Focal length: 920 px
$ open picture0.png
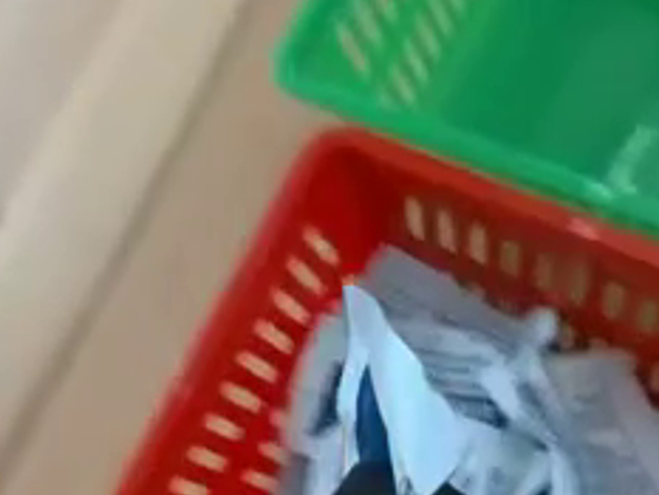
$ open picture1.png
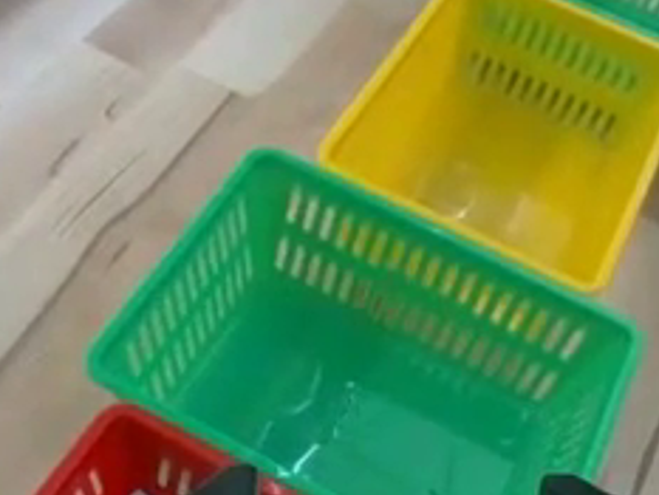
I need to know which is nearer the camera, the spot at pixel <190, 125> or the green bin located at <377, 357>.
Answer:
Going with the green bin located at <377, 357>.
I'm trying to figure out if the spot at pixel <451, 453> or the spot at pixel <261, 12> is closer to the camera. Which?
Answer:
The spot at pixel <451, 453> is nearer.
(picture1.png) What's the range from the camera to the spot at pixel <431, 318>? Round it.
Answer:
Approximately 34 cm.
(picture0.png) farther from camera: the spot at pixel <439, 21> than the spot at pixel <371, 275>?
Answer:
yes
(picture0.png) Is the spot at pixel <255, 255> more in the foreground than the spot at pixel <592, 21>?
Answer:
yes
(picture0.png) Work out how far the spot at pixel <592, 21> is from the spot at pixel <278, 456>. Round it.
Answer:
Looks like 13 cm.
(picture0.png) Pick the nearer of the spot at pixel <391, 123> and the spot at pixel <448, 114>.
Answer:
It looks like the spot at pixel <391, 123> is nearer.
